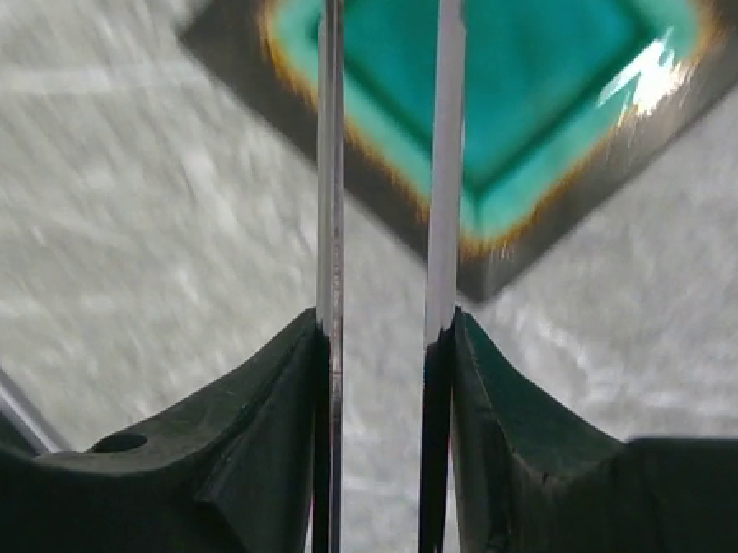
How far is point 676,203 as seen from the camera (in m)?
0.351

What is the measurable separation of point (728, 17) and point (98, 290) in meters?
0.359

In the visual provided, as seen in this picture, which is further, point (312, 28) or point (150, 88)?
point (150, 88)

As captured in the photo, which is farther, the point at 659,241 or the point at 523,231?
the point at 659,241

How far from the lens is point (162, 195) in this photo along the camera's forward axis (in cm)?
35.1

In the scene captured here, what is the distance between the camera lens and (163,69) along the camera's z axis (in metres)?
0.321

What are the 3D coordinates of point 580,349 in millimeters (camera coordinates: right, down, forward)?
(131, 45, 396)

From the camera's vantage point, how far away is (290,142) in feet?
1.034

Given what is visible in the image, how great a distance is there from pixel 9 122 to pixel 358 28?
18.4 cm

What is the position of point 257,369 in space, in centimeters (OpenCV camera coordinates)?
(-1.8, 1.5, 10.7)

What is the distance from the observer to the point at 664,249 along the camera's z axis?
36.5 cm

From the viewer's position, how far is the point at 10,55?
319mm

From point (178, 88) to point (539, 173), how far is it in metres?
0.188

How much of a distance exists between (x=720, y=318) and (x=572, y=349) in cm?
9.3

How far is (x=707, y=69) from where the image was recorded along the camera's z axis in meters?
0.299

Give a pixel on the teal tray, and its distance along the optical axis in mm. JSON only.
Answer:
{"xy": [562, 17], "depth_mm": 297}

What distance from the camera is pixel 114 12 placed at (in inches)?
12.16

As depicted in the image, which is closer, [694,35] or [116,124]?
[694,35]
